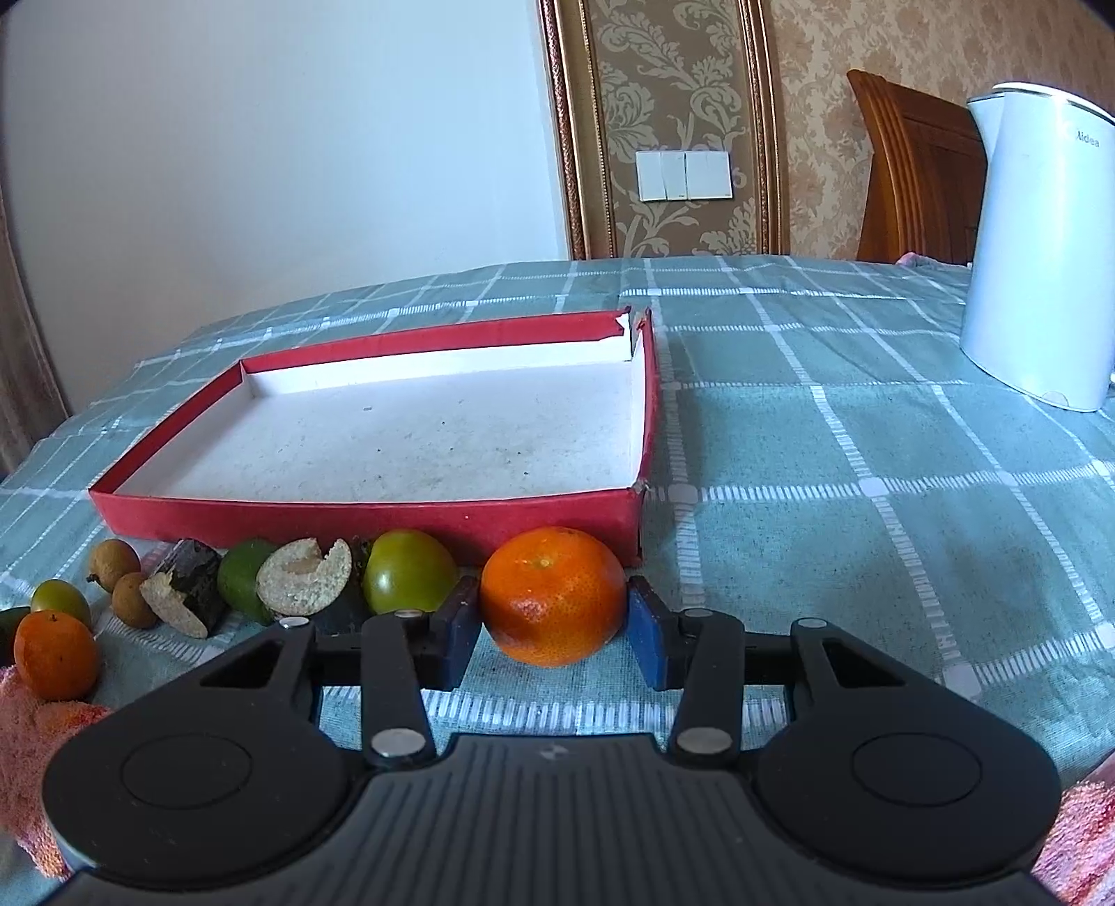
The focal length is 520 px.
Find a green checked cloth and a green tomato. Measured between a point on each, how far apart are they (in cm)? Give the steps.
Green checked cloth: pixel (842, 470), depth ≈ 21.8 cm
Green tomato: pixel (412, 571), depth ≈ 15.9 cm
Difference in the image plane ≈ 18.3 cm
Depth difference = 21.8 - 15.9 = 5.9 cm
Distance = √(difference in the image plane² + depth difference²) = √(18.3² + 5.9²) = 19.2 cm
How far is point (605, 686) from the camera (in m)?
0.145
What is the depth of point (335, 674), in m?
0.086
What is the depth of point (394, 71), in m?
0.680
